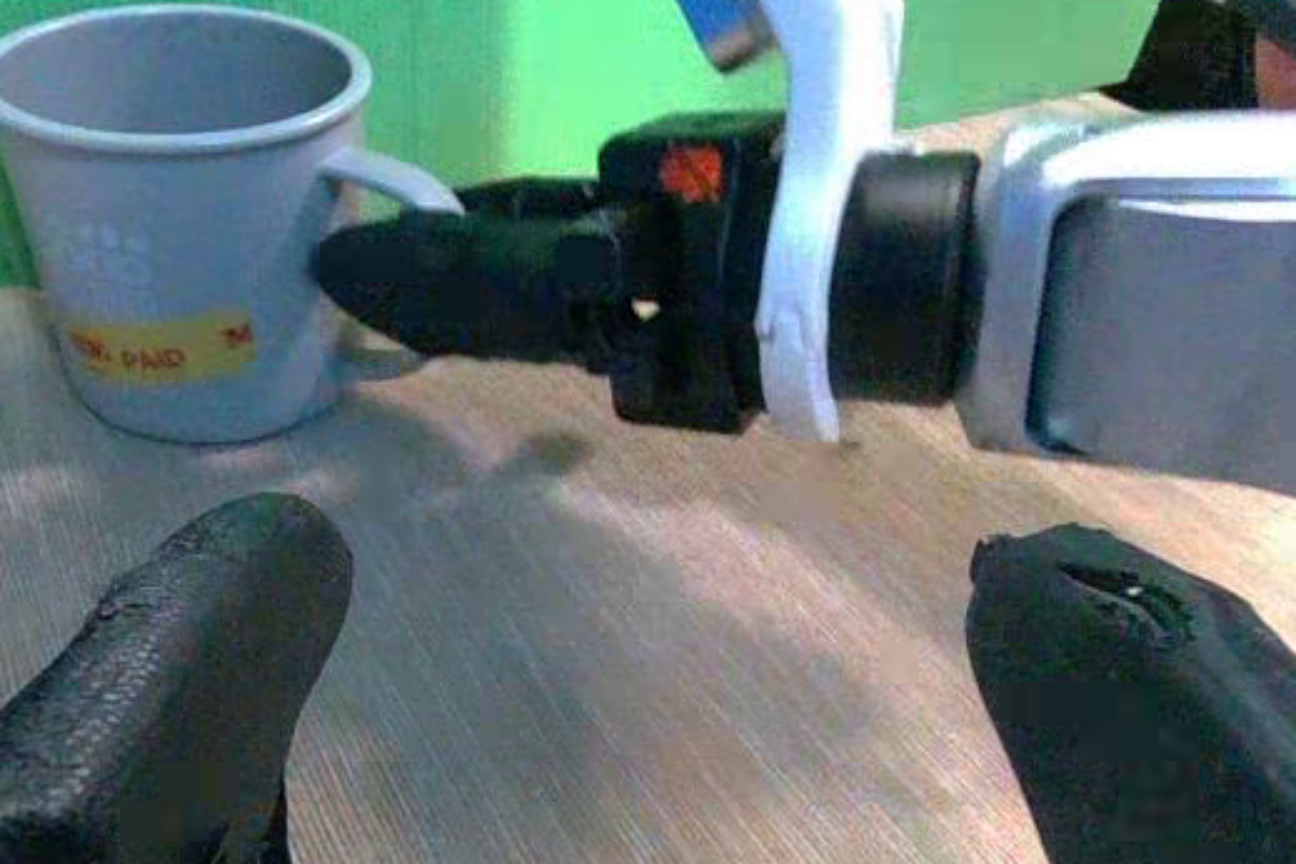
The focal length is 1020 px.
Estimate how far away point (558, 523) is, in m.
0.243
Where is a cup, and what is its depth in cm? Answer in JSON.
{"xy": [188, 208], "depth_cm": 20.2}
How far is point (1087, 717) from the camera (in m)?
0.081
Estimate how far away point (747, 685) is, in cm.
21.3
